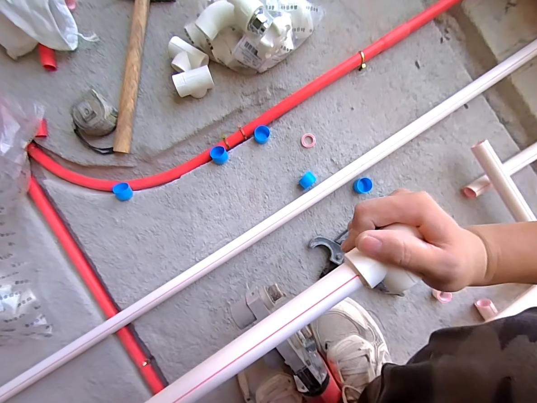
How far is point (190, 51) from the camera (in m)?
0.430
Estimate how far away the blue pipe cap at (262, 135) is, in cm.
46.5
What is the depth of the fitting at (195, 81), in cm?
44.6
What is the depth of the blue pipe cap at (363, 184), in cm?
46.5
